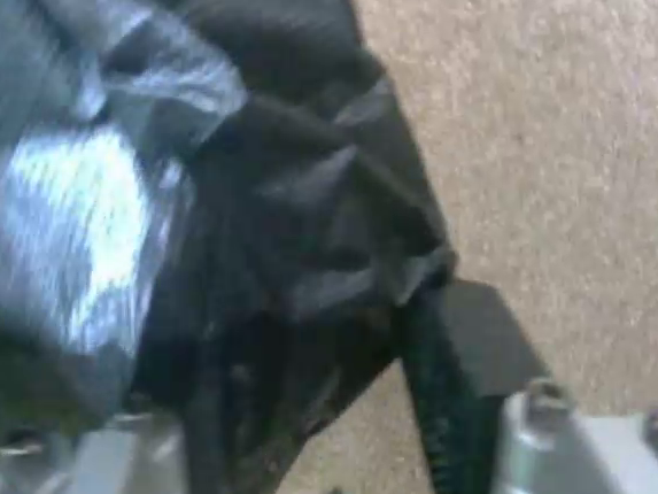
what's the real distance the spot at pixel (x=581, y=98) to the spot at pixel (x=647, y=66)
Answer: 41 mm
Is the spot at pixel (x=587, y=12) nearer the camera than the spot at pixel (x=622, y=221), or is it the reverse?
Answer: the spot at pixel (x=622, y=221)
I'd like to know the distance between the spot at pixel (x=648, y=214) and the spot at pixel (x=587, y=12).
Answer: 121 mm
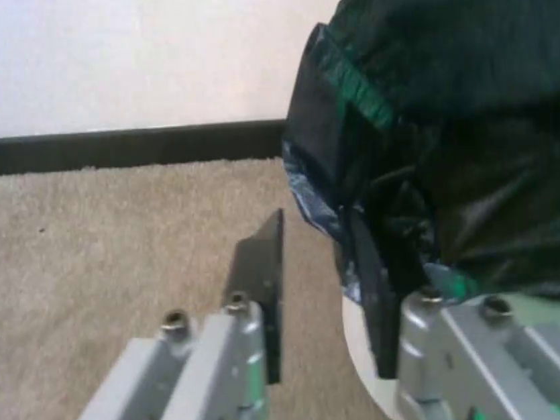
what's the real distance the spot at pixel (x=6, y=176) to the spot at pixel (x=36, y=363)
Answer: 311 mm
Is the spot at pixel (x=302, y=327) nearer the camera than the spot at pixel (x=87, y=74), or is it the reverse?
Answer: the spot at pixel (x=302, y=327)
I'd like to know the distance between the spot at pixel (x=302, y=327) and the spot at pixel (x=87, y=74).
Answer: 418 mm
